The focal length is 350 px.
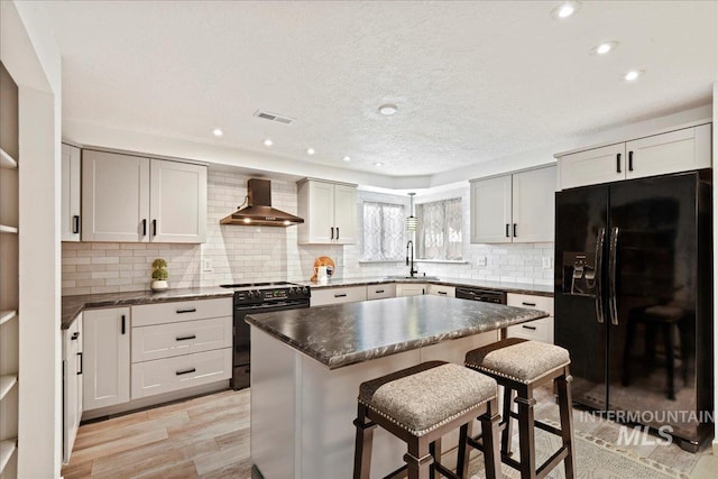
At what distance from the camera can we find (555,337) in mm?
2990

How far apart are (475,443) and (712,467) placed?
162cm

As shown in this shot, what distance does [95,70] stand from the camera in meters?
2.16

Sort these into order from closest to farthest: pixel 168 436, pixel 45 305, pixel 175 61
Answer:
1. pixel 45 305
2. pixel 175 61
3. pixel 168 436

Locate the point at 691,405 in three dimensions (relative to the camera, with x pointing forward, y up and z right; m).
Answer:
(2.29, -1.07, 2.15)

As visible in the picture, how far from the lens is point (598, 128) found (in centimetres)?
315

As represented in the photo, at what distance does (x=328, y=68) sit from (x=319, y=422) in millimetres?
1952

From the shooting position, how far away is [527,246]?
13.7 feet

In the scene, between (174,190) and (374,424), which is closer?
(374,424)

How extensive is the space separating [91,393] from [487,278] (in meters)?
4.23

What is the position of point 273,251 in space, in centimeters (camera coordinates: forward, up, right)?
(436, -15, -106)

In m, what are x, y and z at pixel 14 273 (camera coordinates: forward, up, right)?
(1.67, -0.16, -1.62)

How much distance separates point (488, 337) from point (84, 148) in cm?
351

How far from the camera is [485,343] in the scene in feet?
7.52

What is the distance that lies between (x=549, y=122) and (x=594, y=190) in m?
0.71

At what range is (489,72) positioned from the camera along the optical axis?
7.20 ft

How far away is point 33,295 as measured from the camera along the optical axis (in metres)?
1.68

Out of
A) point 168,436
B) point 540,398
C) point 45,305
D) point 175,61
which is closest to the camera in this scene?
point 45,305

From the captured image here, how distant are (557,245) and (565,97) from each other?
1.17m

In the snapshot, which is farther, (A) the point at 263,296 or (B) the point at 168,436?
(A) the point at 263,296

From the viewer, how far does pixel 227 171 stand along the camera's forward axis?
13.0 ft

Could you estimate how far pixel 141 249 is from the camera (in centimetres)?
350

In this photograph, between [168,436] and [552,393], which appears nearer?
[168,436]
